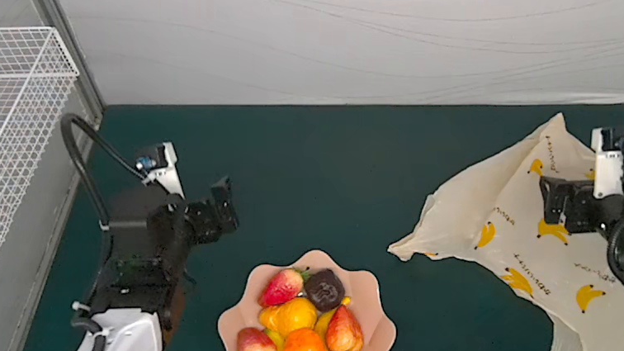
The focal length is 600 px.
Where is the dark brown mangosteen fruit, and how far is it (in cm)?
(325, 289), 89.6 cm
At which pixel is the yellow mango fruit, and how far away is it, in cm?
(298, 314), 88.0 cm
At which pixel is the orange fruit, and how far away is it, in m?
(303, 349), 0.830 m
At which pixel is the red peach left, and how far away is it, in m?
(257, 350), 0.844 m
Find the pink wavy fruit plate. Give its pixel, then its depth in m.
(309, 344), 0.836 m
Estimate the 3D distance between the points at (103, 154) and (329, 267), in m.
0.56
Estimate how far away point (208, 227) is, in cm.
78.2
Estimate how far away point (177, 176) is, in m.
0.77
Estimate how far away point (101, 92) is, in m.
1.25
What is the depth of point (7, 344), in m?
0.96
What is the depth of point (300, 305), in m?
0.89
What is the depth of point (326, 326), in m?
0.89
